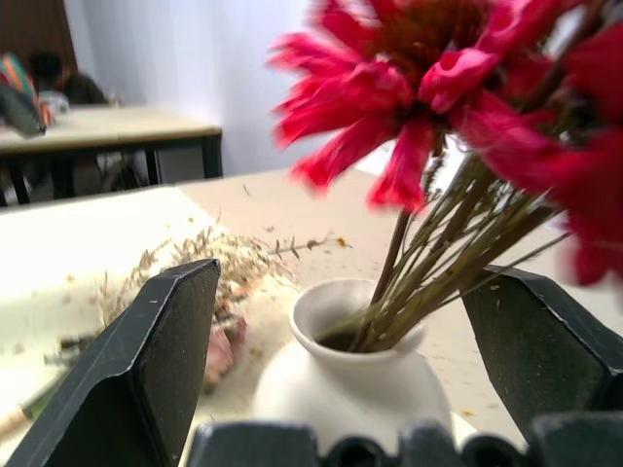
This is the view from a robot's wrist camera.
depth of the bottle vase at x=354, y=375
(Unit: cm) 13.3 cm
depth of pixel x=341, y=269
(Unit: cm) 45.7 cm
depth of pixel x=219, y=324
(Unit: cm) 26.6 cm
depth of pixel x=450, y=275
(Unit: cm) 9.5 cm
depth of pixel x=316, y=158
(Unit: cm) 9.5 cm
depth of pixel x=424, y=97
(Unit: cm) 8.3 cm
